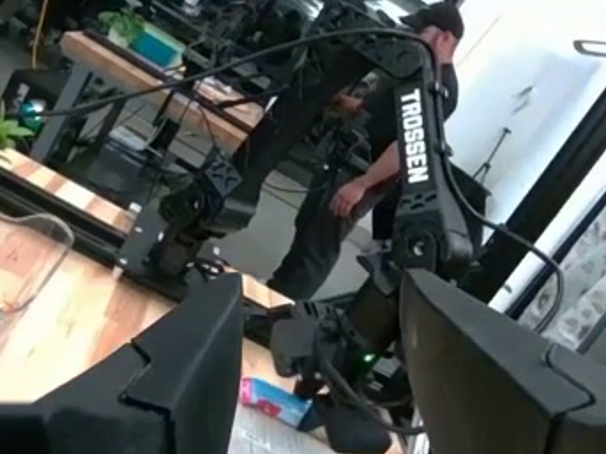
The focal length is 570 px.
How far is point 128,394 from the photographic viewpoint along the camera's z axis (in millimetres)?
62

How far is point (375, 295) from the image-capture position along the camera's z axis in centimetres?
57.0

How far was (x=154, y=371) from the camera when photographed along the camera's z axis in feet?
0.220

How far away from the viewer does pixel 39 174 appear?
804 mm

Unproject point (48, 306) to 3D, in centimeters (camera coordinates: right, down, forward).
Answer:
(-26.1, 8.1, 57.7)

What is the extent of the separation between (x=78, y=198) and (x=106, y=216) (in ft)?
0.163

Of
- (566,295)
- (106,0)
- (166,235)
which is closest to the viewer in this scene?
(166,235)

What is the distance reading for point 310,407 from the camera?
646 millimetres

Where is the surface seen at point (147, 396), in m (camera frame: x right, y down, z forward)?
(-0.017, 0.018, 0.062)

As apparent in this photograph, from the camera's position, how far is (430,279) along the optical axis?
0.102 m

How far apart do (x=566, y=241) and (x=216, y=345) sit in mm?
3633

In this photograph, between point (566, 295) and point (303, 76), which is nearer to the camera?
point (303, 76)

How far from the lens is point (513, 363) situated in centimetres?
7.1

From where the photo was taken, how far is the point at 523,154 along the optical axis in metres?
5.029

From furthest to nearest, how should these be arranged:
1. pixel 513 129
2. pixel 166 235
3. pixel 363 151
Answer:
pixel 513 129 → pixel 363 151 → pixel 166 235

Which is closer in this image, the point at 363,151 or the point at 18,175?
the point at 18,175

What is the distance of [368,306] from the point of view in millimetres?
571

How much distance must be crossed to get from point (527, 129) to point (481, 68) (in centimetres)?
66.9

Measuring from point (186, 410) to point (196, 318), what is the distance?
0.065ft

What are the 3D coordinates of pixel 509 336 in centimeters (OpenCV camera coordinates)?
(2.8, 1.5, 7.9)

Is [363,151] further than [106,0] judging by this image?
No

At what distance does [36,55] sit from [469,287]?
4.601 m

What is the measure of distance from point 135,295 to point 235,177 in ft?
0.621
